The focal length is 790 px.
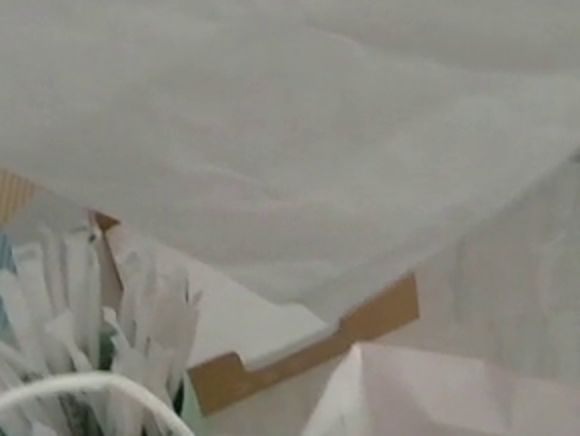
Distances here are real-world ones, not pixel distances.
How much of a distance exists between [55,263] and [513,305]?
35.7 centimetres

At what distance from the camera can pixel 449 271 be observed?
0.651 meters

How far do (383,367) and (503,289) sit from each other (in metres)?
0.370

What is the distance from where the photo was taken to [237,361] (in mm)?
566

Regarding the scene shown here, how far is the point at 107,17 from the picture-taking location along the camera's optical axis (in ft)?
0.684

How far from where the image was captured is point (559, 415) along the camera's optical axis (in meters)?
0.262

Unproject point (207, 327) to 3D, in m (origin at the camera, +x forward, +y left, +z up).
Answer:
(0.598, 0.062, -0.080)

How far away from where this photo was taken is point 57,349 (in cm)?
40.9

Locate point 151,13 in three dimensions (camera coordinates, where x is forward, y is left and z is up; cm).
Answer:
(20.5, 3.7, 5.5)

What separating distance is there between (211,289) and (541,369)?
252 millimetres

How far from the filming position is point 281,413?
1.900ft

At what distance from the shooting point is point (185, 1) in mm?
202

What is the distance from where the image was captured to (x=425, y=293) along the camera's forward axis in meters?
0.639

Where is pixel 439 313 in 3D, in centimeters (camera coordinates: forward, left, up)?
(62.1, -11.6, -7.3)

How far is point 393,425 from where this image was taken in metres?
0.299
